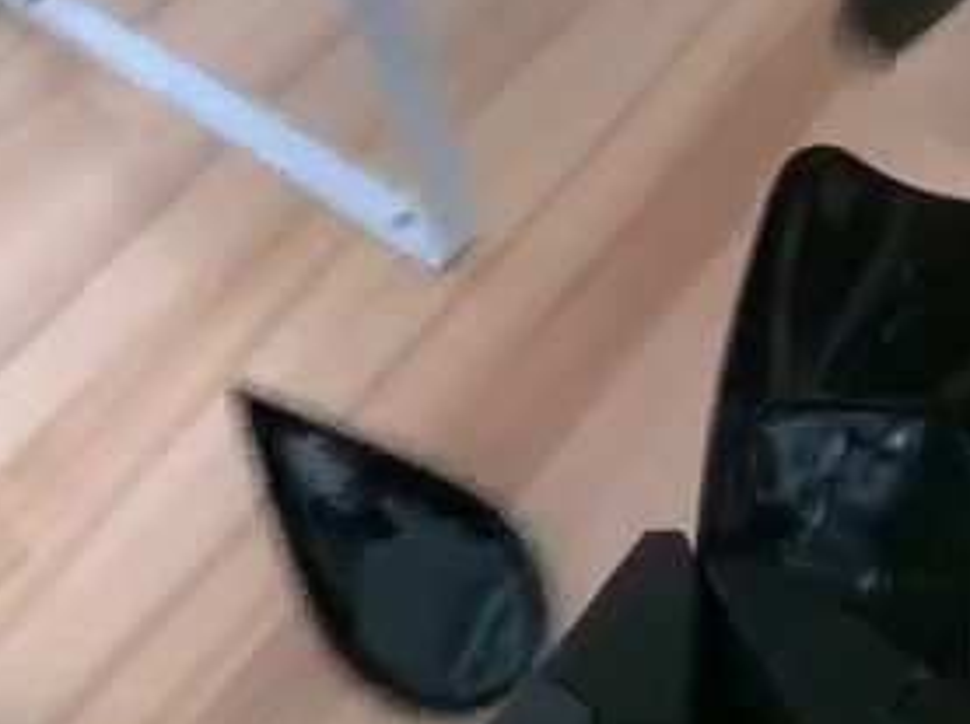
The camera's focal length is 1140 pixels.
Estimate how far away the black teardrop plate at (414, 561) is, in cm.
25.6
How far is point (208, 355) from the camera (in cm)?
30.5
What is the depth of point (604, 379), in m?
0.291
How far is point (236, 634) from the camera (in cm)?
26.5
